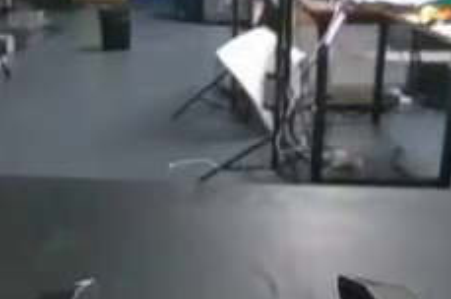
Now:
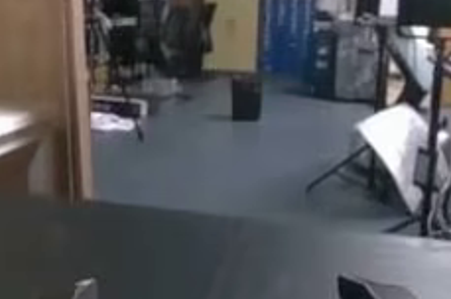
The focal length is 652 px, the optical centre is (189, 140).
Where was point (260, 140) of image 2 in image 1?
[130, 70]
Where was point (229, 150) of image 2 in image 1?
[98, 82]
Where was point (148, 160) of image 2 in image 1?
[17, 99]
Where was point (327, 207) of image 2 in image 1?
[191, 133]
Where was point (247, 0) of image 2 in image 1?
out of view
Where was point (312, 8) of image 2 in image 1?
out of view
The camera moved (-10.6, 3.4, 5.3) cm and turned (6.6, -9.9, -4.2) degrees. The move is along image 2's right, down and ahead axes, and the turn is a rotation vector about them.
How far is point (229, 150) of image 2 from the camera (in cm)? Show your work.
Match in image 1: (98, 82)
Lens distortion: small
Corrected for the turn = (98, 82) rotated by (-6.6, 9.9, 4.2) degrees = (213, 155)
Disparity in x = 213 - 229 = -16 px
Pixels from centre = 213 - 189 = 24 px
Depth = (focal length * move right - pixels from centre * move ahead) / disparity = (652 * (-10.6) - 24 * 5.3) / (-16) = (-6911.2 - 127.2) / (-16) = -7038.4 / (-16) = 439.9 cm
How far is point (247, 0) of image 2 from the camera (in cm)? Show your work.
Match in image 1: out of view, so can't triangulate
Estimated depth ≈ 777.7 cm
